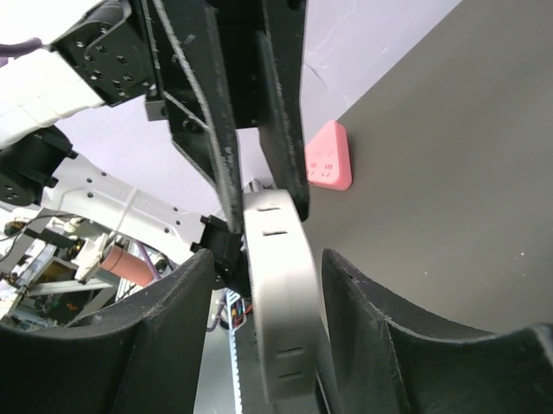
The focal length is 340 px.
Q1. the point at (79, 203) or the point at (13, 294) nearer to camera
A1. It looks like the point at (79, 203) is nearer.

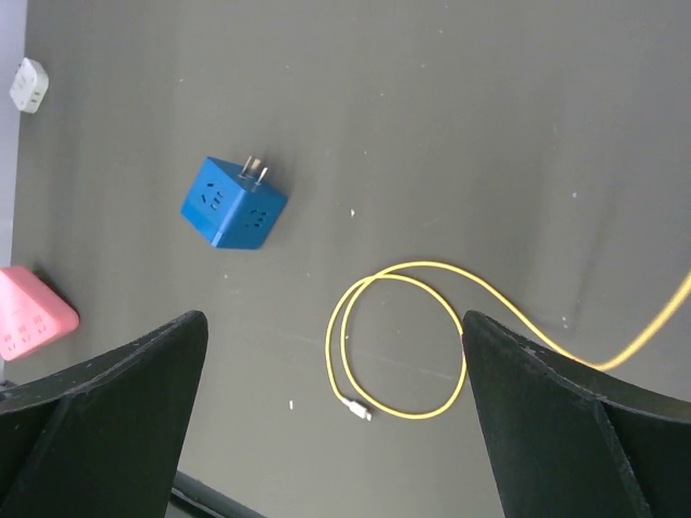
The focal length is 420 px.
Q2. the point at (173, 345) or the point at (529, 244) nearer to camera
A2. It looks like the point at (173, 345) is nearer.

